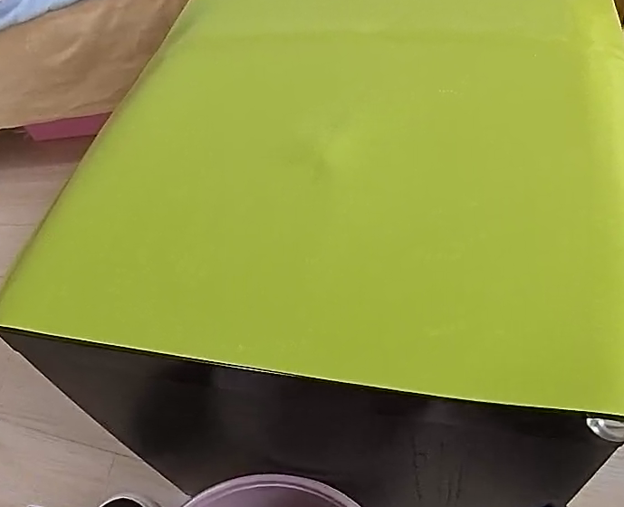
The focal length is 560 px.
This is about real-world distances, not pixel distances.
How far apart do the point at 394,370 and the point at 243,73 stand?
318 mm

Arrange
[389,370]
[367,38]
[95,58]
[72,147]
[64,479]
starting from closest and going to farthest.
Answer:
[389,370]
[367,38]
[64,479]
[95,58]
[72,147]

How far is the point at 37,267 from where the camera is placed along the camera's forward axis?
362 millimetres

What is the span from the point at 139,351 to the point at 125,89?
0.757 m

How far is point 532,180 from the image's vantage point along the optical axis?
336mm

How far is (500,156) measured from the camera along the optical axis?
355 mm

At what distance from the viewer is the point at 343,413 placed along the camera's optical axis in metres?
0.296

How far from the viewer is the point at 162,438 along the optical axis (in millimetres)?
435

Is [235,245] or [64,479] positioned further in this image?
[64,479]

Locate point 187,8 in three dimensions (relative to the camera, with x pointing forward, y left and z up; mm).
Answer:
(625, 146, 305)

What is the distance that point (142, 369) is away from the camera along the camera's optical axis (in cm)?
31.7

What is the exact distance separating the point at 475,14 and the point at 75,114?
79.4 centimetres

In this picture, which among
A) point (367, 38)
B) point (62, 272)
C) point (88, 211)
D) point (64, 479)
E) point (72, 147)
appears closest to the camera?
point (62, 272)

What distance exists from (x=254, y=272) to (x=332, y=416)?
9.4 centimetres

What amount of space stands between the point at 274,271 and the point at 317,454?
0.462 feet

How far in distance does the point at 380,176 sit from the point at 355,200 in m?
0.027

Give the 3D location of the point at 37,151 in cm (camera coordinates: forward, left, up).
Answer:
(122.0, 65.2, 26.9)

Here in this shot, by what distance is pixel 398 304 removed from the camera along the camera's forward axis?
0.290m

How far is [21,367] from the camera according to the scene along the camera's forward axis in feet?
2.638

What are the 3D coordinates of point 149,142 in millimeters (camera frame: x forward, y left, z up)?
(431, 128, 92)

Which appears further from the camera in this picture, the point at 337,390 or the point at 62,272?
the point at 62,272

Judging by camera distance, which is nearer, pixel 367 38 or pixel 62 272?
pixel 62 272

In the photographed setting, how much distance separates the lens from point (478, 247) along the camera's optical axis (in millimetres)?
307
